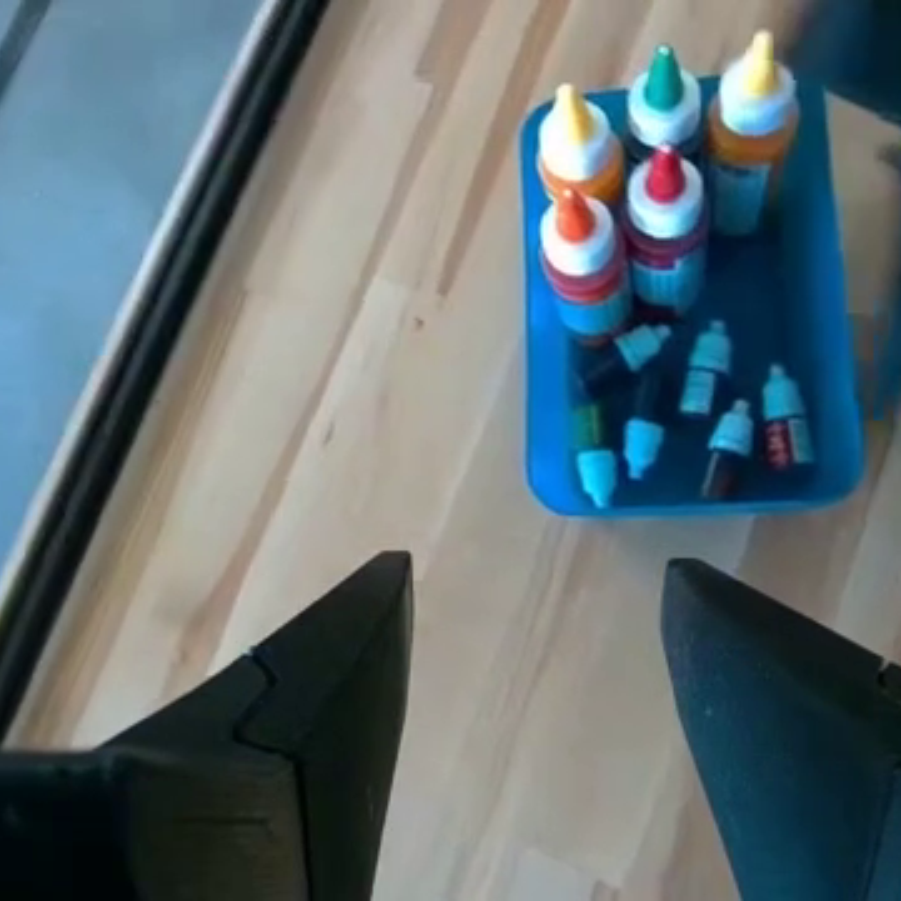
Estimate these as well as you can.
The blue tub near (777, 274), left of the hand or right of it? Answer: Right.
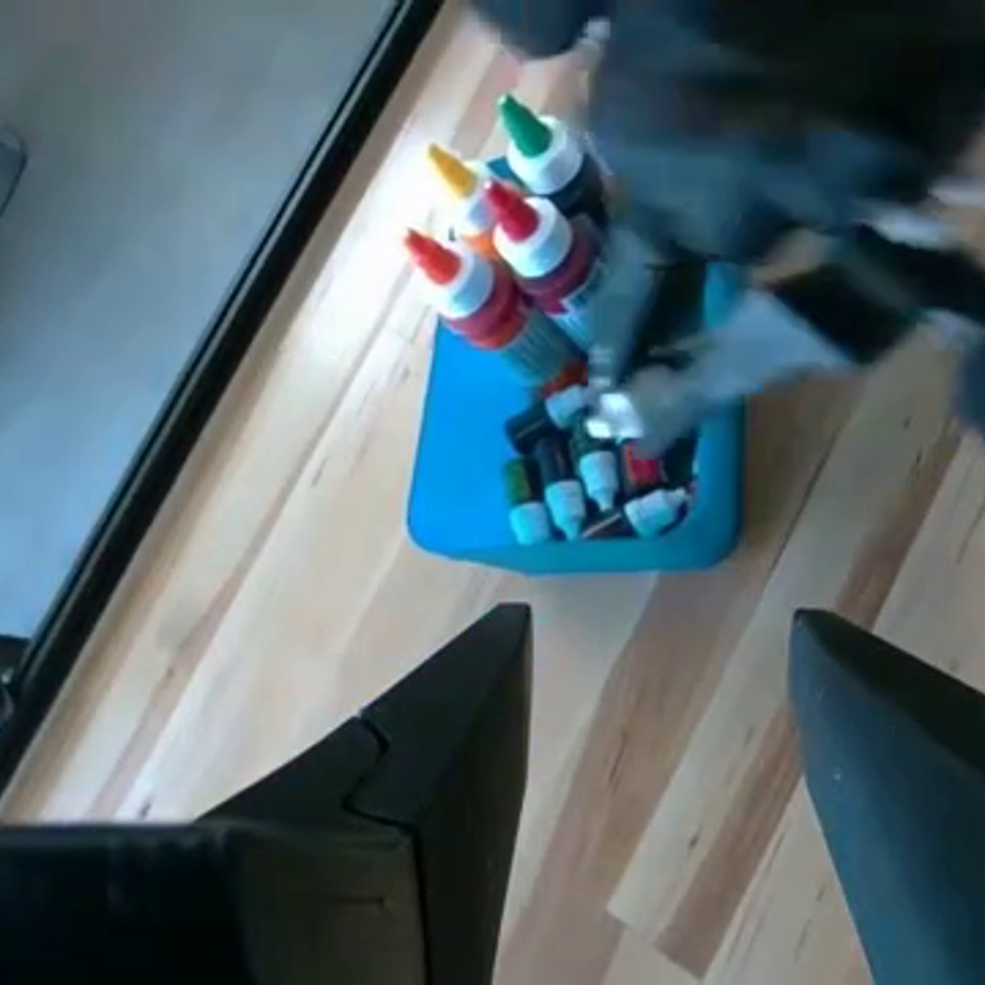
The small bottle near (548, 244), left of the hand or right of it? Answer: Left.
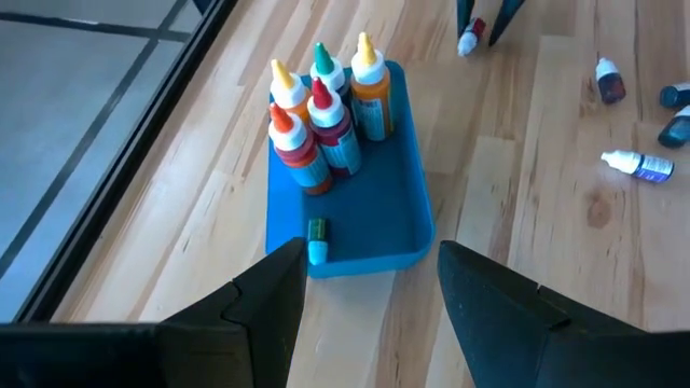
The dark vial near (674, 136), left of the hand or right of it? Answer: Right.
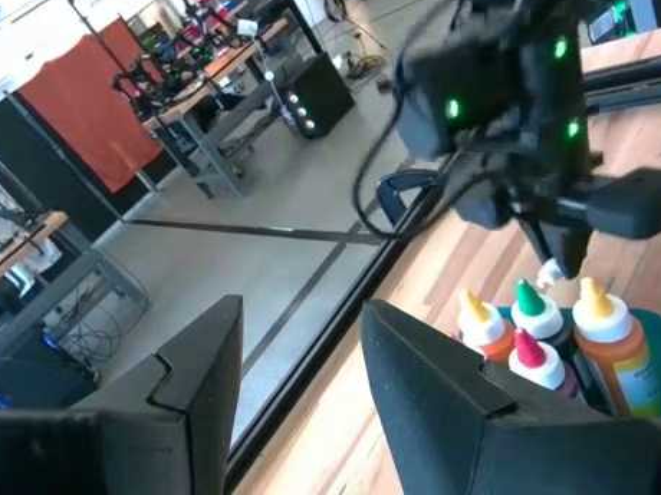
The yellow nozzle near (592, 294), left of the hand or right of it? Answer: Right.
